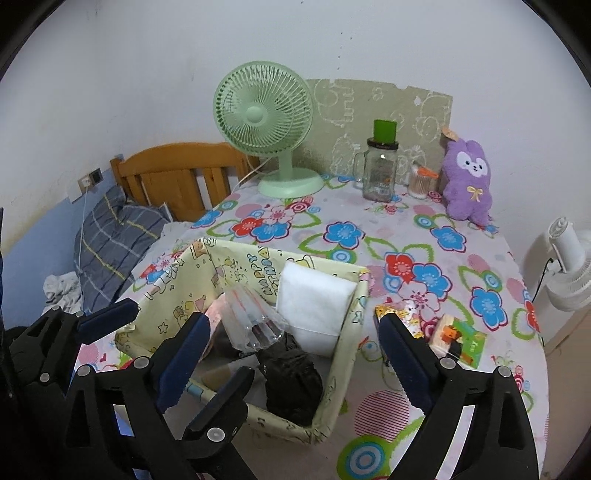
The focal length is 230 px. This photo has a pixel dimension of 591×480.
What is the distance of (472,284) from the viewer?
28.6 centimetres

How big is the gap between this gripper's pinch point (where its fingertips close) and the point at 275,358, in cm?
6.7

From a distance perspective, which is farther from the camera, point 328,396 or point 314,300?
point 314,300

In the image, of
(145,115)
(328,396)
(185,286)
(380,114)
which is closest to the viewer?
(328,396)

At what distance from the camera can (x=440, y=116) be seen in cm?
41.6

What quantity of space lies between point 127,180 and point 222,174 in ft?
2.372

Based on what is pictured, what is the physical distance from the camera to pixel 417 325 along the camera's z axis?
0.739 ft

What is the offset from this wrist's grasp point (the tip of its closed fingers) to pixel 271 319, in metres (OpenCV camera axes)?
(-0.019, 0.018, 0.052)

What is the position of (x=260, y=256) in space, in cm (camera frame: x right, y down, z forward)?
(-3.4, 0.4, 23.4)

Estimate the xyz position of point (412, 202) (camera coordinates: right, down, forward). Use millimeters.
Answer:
(288, -122, 492)

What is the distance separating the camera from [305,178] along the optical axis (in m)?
0.572

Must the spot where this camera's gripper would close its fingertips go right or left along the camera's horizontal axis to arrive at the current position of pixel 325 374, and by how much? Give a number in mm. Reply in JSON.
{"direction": "right", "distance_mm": 32}

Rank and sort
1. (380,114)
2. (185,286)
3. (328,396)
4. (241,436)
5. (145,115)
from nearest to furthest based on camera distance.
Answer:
(328,396), (241,436), (185,286), (380,114), (145,115)

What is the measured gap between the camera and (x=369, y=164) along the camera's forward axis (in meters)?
0.453

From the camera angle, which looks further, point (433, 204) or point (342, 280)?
point (433, 204)

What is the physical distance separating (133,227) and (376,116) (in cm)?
98.9

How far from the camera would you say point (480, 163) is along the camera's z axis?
1.250ft

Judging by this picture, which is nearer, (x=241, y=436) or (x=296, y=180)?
(x=241, y=436)

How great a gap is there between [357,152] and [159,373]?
0.651 metres

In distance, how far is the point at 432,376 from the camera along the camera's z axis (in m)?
0.062

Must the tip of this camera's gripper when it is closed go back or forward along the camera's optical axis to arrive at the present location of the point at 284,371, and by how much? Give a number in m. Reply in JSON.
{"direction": "forward", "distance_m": 0.039}

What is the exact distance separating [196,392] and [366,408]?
0.166 meters

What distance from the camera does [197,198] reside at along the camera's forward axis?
87.4cm

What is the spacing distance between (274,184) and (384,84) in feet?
1.311

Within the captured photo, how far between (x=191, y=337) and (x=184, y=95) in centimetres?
86.5

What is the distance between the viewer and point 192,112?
25.31 inches

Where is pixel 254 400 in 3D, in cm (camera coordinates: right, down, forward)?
(-3.9, 14.9, 19.3)
